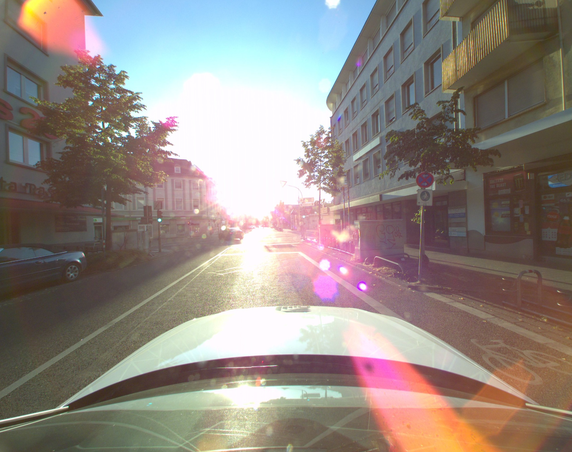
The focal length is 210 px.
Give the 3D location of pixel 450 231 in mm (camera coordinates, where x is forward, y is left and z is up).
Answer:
(10156, -7611, -314)

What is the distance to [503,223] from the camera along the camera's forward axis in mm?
8070

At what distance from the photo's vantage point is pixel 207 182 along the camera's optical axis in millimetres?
43851

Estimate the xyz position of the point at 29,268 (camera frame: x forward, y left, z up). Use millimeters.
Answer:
(5720, 6977, -1145)

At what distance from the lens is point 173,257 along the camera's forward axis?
12022mm

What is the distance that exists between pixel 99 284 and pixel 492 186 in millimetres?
14117

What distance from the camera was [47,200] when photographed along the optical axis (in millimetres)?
10977

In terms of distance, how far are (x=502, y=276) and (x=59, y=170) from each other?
53.1 feet

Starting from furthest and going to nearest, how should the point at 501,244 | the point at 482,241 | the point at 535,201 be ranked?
1. the point at 482,241
2. the point at 501,244
3. the point at 535,201

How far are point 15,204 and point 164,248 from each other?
36.2 feet

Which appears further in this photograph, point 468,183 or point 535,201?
point 468,183

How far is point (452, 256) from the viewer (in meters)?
8.58

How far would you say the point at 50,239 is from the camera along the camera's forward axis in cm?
1107

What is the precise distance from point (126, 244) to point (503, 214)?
58.1ft

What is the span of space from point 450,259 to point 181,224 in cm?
3986

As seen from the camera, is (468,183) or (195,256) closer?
(468,183)

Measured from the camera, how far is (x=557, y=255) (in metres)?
6.57

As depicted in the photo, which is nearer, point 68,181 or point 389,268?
point 389,268

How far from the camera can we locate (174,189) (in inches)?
1522

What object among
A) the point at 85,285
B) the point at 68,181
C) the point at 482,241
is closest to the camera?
the point at 85,285

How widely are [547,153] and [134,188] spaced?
17522mm

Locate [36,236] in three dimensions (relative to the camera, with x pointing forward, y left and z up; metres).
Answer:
(10.41, 12.32, -0.56)

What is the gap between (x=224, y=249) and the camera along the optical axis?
15.4m
